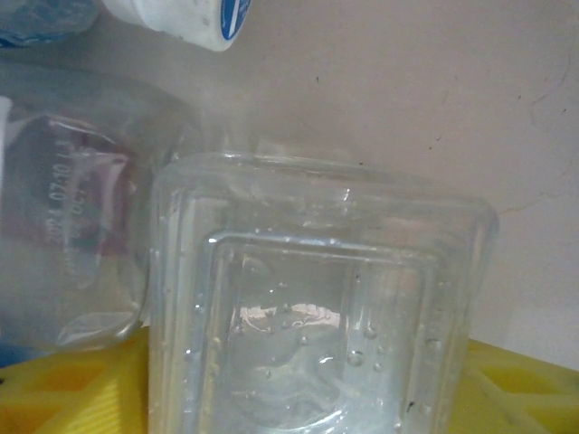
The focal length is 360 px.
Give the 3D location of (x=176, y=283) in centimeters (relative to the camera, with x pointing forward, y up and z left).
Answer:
(6.4, -1.2, 2.0)

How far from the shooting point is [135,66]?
0.319 ft

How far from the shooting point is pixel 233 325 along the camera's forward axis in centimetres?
6.5

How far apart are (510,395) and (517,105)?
7.9cm

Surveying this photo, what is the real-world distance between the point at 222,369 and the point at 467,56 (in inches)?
3.95

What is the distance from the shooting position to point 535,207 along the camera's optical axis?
0.11m

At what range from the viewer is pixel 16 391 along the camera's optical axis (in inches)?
2.41

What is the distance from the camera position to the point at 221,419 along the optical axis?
0.07 meters

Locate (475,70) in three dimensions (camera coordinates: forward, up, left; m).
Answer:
(0.098, 0.041, -0.052)

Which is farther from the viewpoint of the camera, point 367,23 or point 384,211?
point 367,23

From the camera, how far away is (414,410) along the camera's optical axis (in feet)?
0.22

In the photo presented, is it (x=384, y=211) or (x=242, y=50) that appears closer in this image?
(x=384, y=211)

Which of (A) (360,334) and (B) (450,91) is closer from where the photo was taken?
(A) (360,334)

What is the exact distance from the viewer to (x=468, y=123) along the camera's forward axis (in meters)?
0.10

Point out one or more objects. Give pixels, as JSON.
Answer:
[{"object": "clear square-based bottle", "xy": [317, 307]}]

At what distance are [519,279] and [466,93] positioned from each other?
61 mm

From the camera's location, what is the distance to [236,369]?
0.216 feet

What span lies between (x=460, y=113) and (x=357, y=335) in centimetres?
7.2
